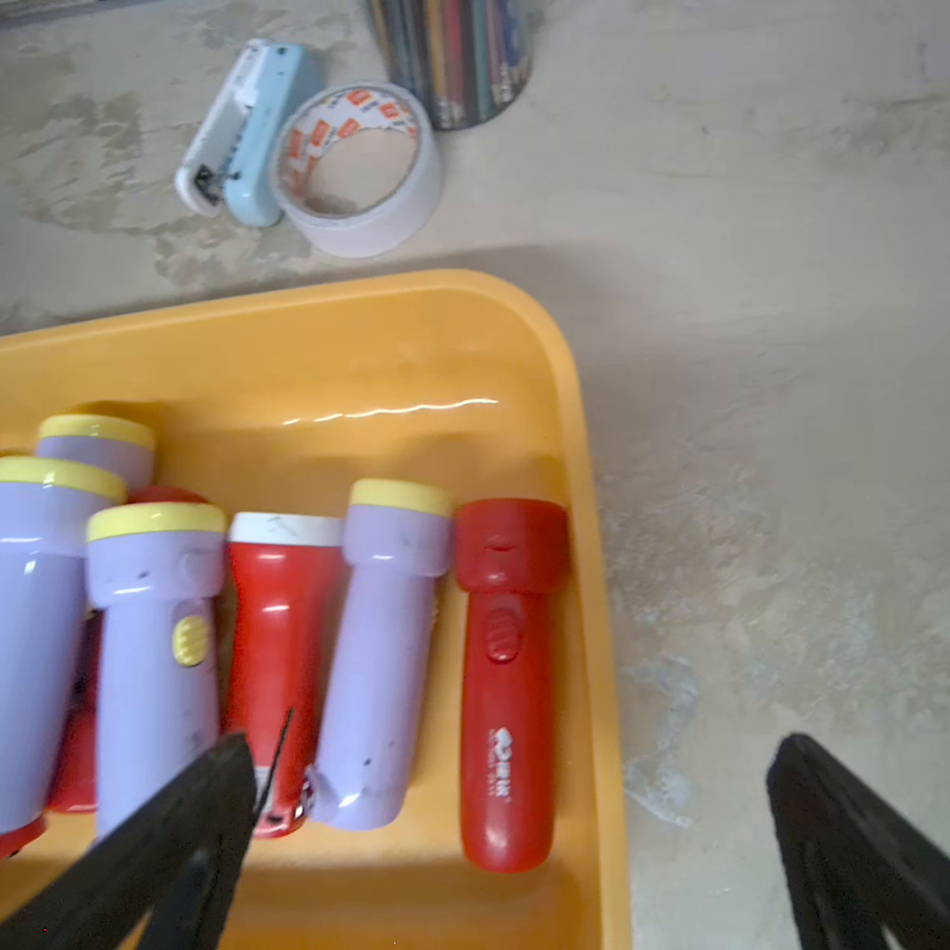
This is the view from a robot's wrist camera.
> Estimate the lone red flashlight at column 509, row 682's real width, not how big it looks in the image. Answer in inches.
I'd put it at 1.3 in.
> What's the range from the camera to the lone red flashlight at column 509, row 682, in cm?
It's roughly 19.3 cm from the lens.
